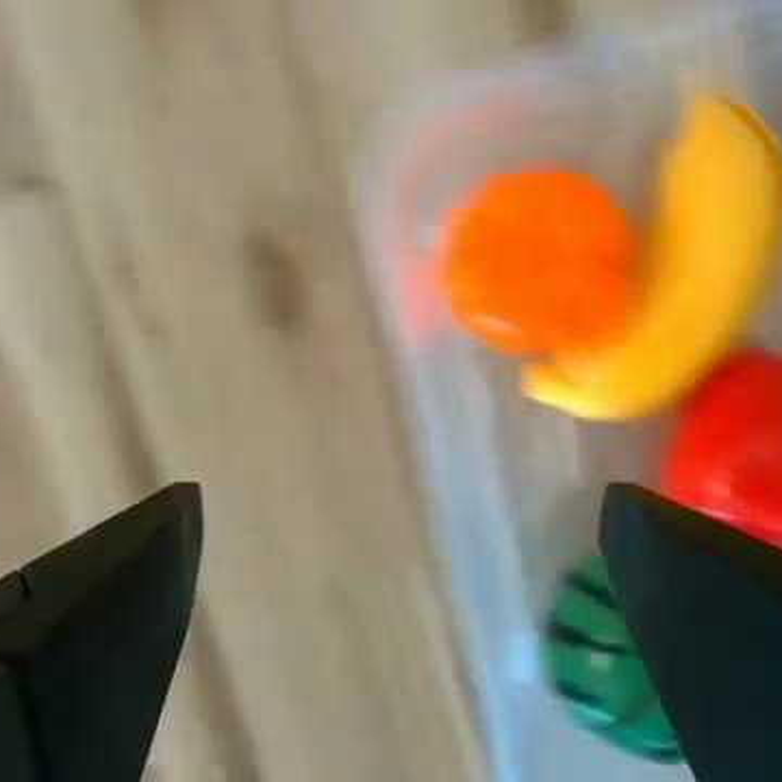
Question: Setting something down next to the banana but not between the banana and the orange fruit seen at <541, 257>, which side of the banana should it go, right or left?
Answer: right

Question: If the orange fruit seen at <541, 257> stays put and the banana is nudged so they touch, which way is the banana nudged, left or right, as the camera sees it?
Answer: left

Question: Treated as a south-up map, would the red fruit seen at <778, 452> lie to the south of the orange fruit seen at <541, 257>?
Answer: no

